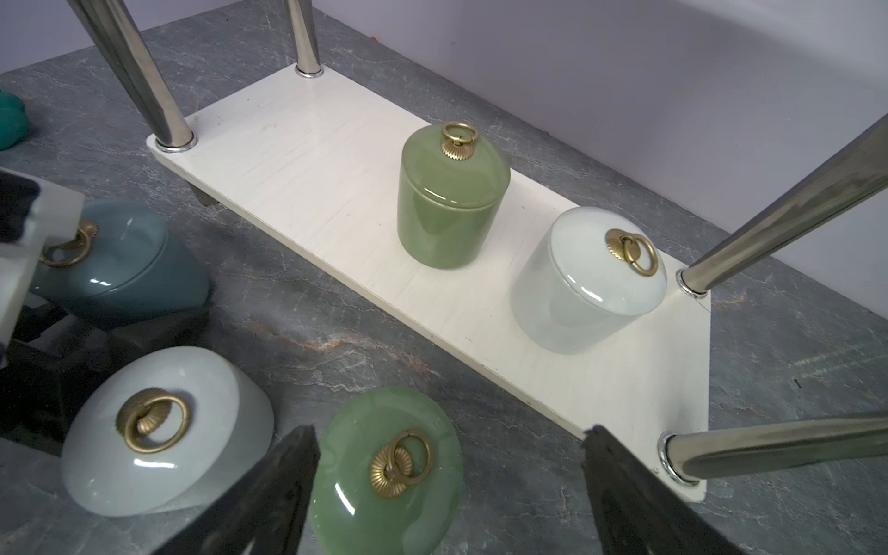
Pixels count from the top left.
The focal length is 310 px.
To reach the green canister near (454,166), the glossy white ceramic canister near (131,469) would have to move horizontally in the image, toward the right.
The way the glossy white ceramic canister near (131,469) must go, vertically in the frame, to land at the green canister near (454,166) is up.
